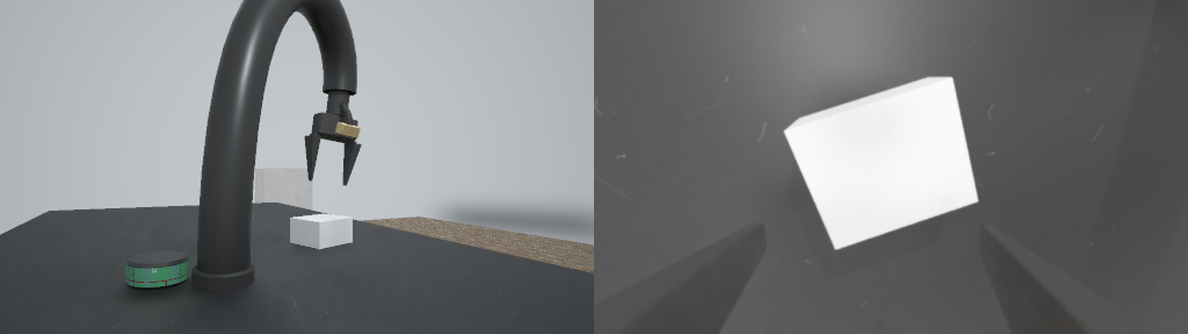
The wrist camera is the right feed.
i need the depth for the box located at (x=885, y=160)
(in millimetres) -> It's roughly 182 millimetres from the lens.
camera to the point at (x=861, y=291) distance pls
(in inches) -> It's 11.0 inches away.
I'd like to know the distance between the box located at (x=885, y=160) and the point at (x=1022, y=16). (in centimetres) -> 16.0 centimetres
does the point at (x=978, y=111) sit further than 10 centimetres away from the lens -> yes
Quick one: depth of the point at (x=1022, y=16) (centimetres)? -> Roughly 22.0 centimetres.
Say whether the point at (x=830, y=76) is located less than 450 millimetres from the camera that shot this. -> yes
